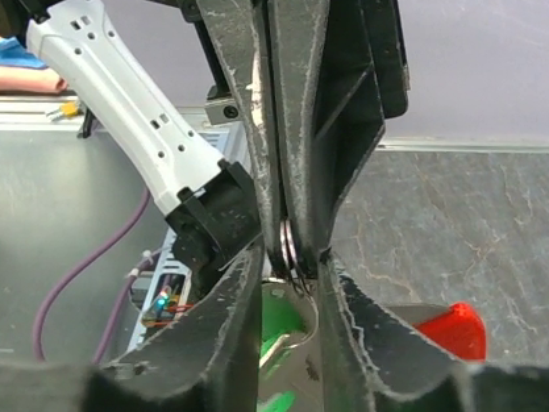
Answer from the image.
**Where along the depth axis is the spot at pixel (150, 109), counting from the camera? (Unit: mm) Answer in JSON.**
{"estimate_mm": 492}

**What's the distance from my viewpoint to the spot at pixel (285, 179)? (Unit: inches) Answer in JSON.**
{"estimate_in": 6.1}

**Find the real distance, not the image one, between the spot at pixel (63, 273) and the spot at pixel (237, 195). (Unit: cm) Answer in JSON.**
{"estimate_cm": 25.3}

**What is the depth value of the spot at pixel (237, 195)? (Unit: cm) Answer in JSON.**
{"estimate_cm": 50.4}

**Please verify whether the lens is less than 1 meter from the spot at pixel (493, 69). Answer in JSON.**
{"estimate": true}

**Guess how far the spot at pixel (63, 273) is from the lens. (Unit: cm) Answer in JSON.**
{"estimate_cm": 63.5}

